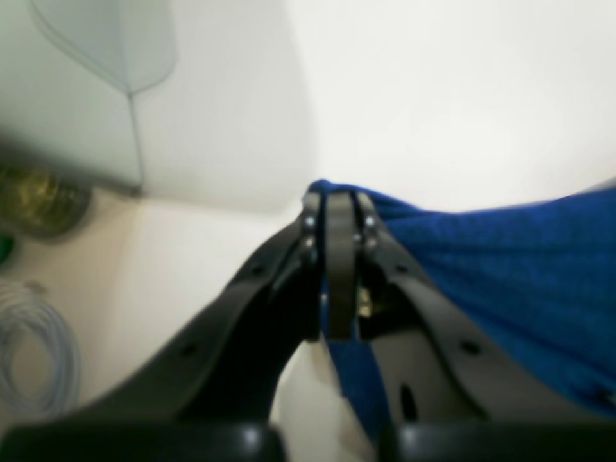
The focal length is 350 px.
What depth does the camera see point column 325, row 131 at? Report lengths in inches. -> Close to 11.2 in.
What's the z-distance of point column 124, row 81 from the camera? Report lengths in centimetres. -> 34.5 cm, roughly.
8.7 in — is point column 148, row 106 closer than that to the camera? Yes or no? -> no
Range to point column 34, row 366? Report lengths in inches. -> Estimated at 14.4 in.
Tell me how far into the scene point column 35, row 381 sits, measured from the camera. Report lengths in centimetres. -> Somewhere near 36.4 cm.
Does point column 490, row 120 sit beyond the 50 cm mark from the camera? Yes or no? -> no
